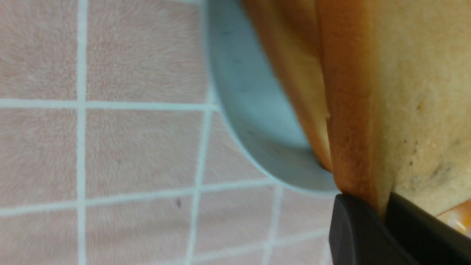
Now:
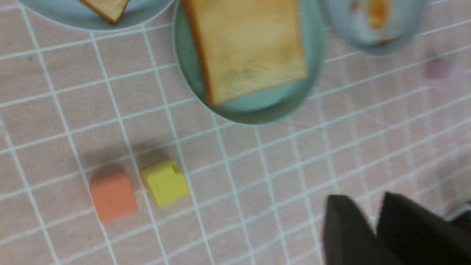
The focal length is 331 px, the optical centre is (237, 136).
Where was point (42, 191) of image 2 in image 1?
out of view
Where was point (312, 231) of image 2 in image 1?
out of view
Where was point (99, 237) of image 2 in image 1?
out of view
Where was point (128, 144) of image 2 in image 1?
out of view
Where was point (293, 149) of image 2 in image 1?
out of view
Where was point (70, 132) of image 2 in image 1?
out of view
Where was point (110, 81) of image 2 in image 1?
[274, 248]
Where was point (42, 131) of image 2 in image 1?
out of view
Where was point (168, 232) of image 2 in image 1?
out of view
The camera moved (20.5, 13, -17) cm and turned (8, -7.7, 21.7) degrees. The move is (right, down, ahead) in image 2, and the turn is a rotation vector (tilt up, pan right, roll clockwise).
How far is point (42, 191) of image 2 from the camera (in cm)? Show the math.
Same point in image 1: out of view, so can't triangulate
Depth ≈ 32.4 cm
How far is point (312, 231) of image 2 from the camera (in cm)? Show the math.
Same point in image 1: out of view, so can't triangulate
Depth ≈ 46.6 cm
